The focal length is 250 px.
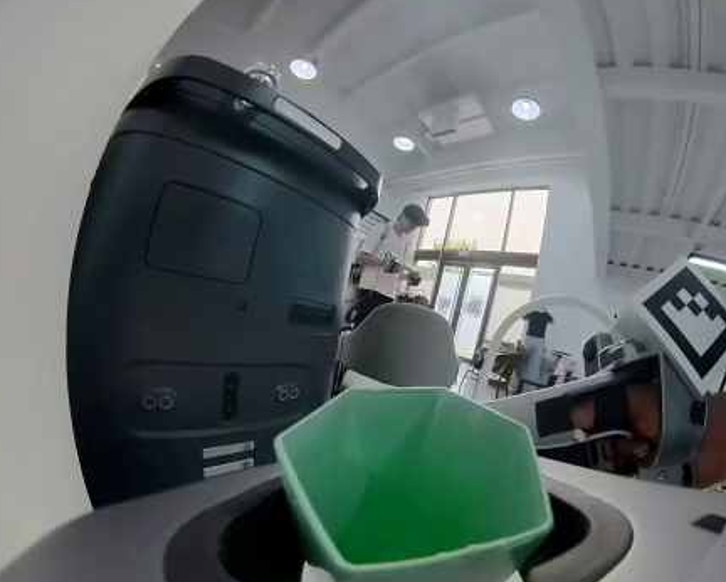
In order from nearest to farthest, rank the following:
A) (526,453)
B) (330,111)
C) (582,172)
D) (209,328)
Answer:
(526,453)
(209,328)
(582,172)
(330,111)

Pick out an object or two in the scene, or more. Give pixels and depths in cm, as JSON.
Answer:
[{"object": "green cup", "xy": [409, 488], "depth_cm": 9.3}]

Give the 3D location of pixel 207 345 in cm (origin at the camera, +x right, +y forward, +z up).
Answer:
(-24.0, 36.2, -7.6)

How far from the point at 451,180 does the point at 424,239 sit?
1650 millimetres

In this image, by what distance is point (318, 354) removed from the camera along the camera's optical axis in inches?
20.73

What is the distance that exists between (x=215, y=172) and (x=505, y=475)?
1.516 ft

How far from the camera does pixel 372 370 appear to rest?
0.797 meters

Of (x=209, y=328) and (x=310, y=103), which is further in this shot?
(x=310, y=103)

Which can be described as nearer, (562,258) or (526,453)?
(526,453)

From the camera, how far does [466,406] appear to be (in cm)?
9.0

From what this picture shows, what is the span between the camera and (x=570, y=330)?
339.8 centimetres

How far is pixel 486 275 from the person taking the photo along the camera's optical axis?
5148mm

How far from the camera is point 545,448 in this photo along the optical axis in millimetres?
97

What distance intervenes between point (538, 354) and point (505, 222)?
3.027m

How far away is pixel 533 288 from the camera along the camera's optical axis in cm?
410.2

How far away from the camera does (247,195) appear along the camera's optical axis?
1.274ft

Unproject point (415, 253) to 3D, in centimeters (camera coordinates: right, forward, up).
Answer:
(139.8, 674.6, 103.9)

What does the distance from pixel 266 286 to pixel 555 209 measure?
18.033 feet
